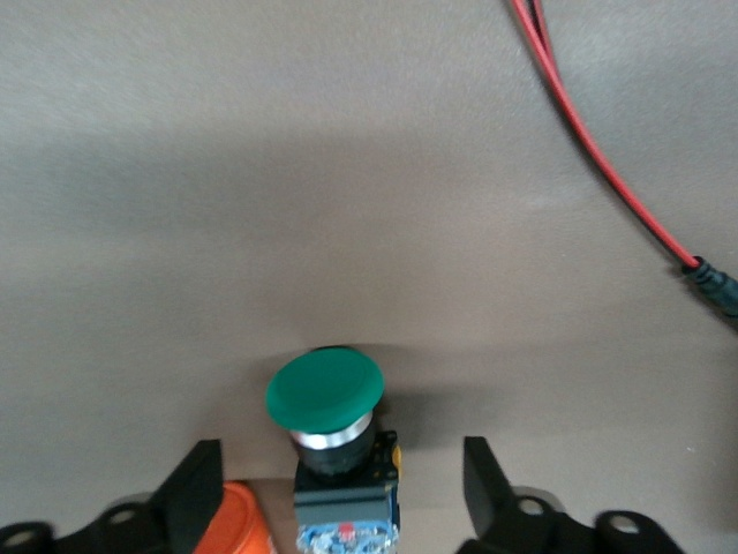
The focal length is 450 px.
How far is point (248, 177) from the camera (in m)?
0.14
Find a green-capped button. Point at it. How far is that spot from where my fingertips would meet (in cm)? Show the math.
Where the fingertips would meet: at (344, 451), depth: about 16.4 cm
Green-capped button: at (326, 387), depth: about 14.5 cm
Ahead = object depth - fingertip depth = 14.5 - 16.4 = -1.9 cm
Right of the fingertips: about -0.5 cm
Down from the fingertips: about -2.8 cm
Total distance = sqrt(ahead^2 + right^2 + down^2) = sqrt((-1.9)^2 + (-0.5)^2 + (-2.8)^2) = 3.4 cm
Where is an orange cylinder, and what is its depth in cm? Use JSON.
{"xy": [236, 530], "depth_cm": 16.6}
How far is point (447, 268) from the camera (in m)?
0.15
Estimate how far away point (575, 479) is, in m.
0.18
